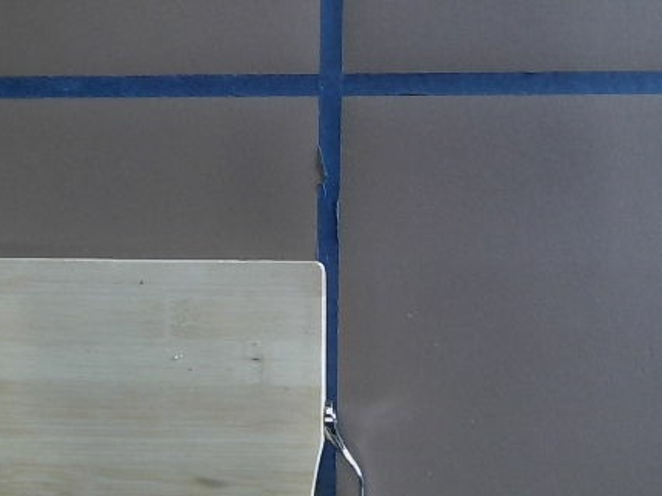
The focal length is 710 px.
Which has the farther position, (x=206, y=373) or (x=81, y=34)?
(x=81, y=34)

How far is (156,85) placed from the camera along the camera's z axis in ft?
1.11

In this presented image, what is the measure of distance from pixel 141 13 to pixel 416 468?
246mm

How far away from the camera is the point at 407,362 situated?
0.33 metres

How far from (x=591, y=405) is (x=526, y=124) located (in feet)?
0.43

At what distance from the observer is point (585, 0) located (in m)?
0.33

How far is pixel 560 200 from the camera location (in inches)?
12.77

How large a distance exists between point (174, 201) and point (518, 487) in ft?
0.68

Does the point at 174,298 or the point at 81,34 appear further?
the point at 81,34

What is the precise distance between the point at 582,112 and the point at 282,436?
0.20 meters

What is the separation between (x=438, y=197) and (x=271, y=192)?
77mm

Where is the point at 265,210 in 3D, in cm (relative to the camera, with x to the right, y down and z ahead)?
(-3.0, -1.7, 33.2)

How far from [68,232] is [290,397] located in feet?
0.43

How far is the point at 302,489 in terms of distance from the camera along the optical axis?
12.34 inches

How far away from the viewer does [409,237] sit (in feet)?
1.07

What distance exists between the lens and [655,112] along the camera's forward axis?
0.32m

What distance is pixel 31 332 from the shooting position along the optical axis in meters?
0.32

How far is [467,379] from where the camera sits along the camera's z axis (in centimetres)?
32.3

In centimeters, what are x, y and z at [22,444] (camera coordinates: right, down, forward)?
(-14.0, 8.9, 32.0)

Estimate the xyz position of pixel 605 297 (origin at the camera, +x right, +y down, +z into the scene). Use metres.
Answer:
(0.124, 0.022, 0.322)
